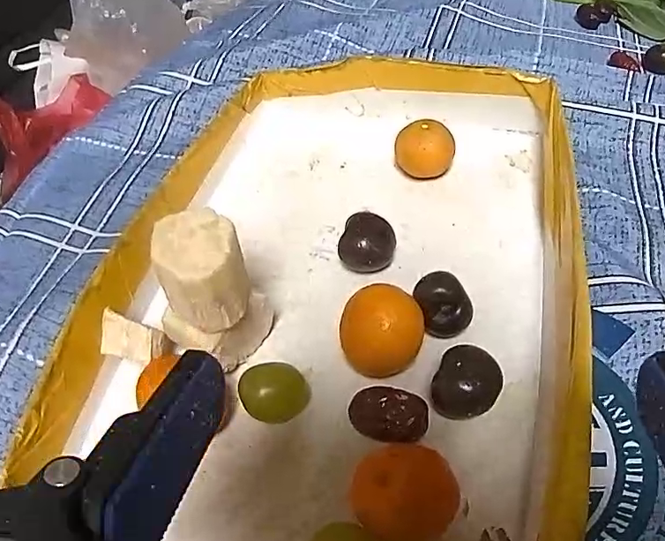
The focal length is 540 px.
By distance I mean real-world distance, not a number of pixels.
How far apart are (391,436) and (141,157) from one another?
236mm

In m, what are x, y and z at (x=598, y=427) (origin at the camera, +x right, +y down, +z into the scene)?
(0.102, 0.065, 0.190)

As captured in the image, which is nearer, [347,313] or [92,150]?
[347,313]

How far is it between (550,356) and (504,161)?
0.137 m

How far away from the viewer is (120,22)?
2.078 feet

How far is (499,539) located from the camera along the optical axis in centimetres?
16.8

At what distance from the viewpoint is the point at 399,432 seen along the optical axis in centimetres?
19.1

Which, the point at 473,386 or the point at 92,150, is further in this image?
the point at 92,150

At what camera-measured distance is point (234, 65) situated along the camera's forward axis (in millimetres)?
374

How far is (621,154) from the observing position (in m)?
0.291

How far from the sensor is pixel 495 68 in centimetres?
28.1

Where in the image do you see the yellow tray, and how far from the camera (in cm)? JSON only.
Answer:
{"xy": [571, 227], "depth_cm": 19.9}

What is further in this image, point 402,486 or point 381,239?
point 381,239

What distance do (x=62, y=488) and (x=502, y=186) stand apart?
0.259 meters

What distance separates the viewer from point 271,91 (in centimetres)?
33.1

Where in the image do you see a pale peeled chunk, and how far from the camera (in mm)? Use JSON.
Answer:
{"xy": [201, 271], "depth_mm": 182}

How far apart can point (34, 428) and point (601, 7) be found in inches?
19.86

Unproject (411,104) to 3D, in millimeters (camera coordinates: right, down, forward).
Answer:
(46, -98, 309)

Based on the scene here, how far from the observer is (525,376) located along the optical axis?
20.8 cm
